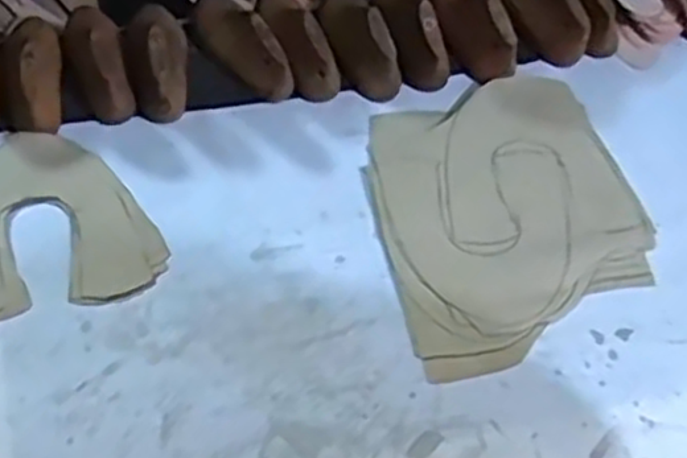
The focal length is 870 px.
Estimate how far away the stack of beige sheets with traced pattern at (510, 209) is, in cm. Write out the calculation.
Edge pixels: (428, 110), (506, 370)
Physical size ≈ 22.5 cm
Size in pixels = sqrt((506 - 428)^2 + (370 - 110)^2) = 271 px
Depth = focal length * physical size / size in pixels = 870 * 22.5 / 271 = 72.2 cm
